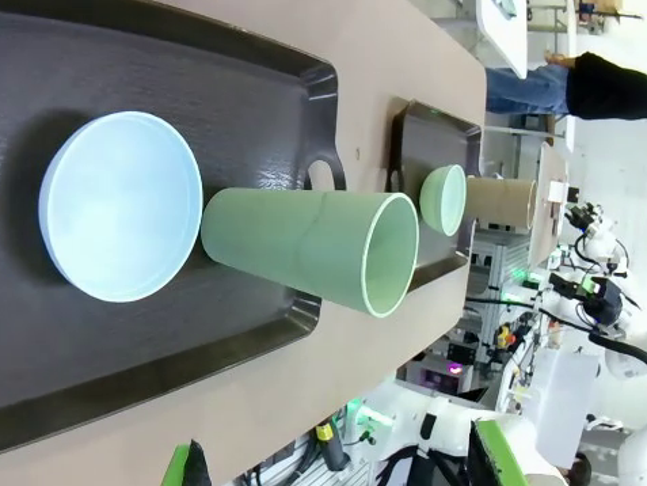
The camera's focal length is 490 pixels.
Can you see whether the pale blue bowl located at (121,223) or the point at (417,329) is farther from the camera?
The point at (417,329)
